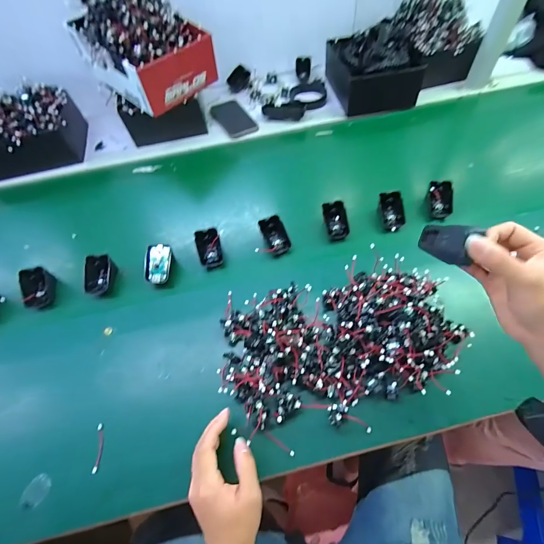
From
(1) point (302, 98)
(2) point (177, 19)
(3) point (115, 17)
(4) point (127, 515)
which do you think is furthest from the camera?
(1) point (302, 98)

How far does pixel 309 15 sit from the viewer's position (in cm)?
85.8

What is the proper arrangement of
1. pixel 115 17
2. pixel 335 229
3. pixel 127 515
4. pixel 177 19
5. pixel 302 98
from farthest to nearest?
1. pixel 302 98
2. pixel 177 19
3. pixel 115 17
4. pixel 335 229
5. pixel 127 515

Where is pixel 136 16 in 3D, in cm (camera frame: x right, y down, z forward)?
(-24.7, -47.1, 59.9)

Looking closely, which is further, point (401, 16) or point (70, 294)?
point (401, 16)

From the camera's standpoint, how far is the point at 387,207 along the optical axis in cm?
54.2

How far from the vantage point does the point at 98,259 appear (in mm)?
539

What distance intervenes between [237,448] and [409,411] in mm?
239

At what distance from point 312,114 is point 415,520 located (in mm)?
866

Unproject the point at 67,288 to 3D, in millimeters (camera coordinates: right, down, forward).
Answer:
(-369, 34, 555)

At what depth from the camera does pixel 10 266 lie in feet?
3.19

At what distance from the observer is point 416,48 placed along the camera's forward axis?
728 mm

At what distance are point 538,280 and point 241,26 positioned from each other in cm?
96.4

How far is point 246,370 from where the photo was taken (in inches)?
16.01

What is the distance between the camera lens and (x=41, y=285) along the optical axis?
0.53 meters

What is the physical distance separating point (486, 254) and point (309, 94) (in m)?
0.69

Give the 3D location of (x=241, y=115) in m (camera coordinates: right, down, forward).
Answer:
(-0.071, -0.397, 0.787)

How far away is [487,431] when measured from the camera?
576 mm

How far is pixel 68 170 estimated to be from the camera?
748mm

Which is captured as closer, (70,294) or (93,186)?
(70,294)

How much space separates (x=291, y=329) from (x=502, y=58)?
103.0 centimetres

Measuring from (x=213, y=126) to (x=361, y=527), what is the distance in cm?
89.8
